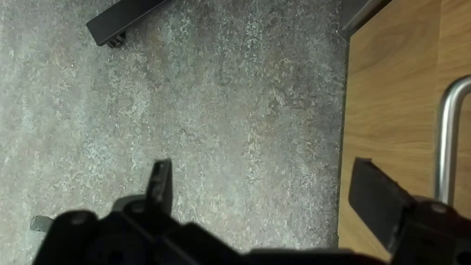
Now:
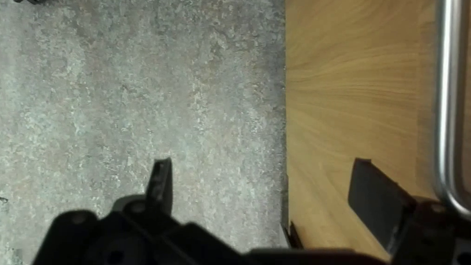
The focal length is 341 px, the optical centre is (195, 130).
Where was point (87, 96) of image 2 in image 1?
[147, 135]
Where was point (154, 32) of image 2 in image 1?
[217, 83]
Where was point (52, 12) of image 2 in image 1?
[126, 56]
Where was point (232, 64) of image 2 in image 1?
[288, 120]
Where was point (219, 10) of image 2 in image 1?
[280, 69]
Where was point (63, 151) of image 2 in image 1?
[118, 183]
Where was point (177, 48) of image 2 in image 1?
[237, 99]
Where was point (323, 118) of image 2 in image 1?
hidden
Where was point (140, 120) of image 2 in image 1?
[194, 162]
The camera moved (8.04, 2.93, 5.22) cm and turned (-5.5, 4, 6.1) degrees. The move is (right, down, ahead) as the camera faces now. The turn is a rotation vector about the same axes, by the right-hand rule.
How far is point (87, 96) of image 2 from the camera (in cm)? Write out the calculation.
Match in image 1: (147, 135)
Lens distortion: small
With the camera's turn undone = (147, 135) rotated by (5.5, -4, -6.1) degrees = (121, 109)
Shift in x = 121 − 87 = 34 px
Pixels from centre = 121 − 195 = -74 px
Depth = (focal length × move right − pixels from centre × move ahead) / shift = (341 × 8.04 − (-74) × 5.22) / 34 = (2741.64 − (-386.28)) / 34 = 3127.92 / 34 = 92.0 cm
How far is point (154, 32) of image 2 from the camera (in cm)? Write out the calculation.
Match in image 1: (217, 83)
Lens distortion: small
With the camera's turn undone = (217, 83) rotated by (5.5, -4, -6.1) degrees = (186, 48)
Shift in x = 186 − 154 = 32 px
Pixels from centre = 186 − 195 = -9 px
Depth = (focal length × move right − pixels from centre × move ahead) / shift = (341 × 8.04 − (-9) × 5.22) / 32 = (2741.64 − (-46.98)) / 32 = 2788.62 / 32 = 87.1 cm
